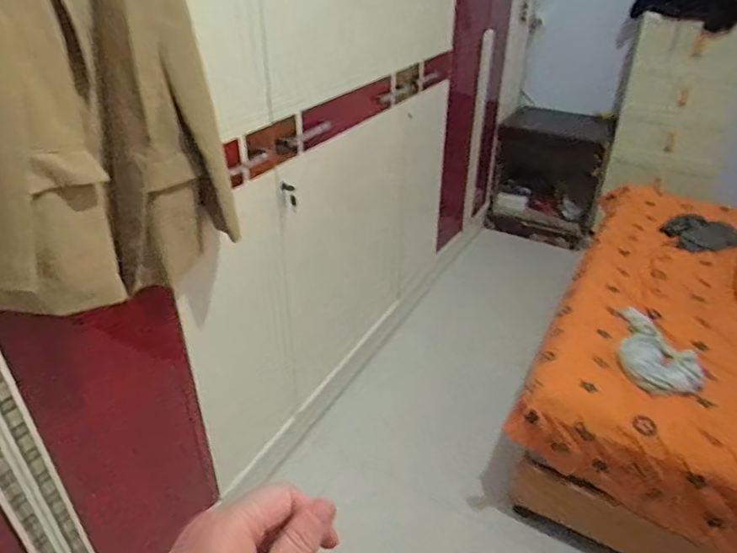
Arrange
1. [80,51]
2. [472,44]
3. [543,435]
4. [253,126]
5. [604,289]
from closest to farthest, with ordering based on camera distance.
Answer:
[80,51], [253,126], [543,435], [604,289], [472,44]

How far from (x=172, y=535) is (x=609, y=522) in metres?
1.145

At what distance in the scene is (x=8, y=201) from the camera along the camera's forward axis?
0.744 meters

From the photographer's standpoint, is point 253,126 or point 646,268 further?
point 646,268

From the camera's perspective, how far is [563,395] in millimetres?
1450

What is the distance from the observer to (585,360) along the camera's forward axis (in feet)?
5.042

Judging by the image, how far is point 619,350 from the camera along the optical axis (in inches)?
61.27

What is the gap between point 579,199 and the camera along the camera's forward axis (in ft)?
8.374

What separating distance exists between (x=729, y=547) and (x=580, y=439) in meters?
0.394

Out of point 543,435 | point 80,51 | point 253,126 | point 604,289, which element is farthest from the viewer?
point 604,289

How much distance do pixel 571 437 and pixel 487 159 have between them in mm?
1756

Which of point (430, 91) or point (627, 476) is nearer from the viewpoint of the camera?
point (627, 476)

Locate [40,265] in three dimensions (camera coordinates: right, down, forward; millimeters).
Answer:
(-479, -17, 794)

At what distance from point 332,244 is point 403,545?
114.6 centimetres

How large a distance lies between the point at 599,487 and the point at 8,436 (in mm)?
1359

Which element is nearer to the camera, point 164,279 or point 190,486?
point 164,279

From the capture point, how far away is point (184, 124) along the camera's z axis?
1.007 meters

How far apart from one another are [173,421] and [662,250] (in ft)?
5.599

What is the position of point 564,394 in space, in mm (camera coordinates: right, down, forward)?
(526, 315, 1453)

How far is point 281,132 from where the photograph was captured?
1403mm

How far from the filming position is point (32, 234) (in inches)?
30.50

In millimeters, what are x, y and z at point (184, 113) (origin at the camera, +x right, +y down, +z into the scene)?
(-336, -298, 994)

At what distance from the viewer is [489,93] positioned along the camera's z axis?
2509 mm
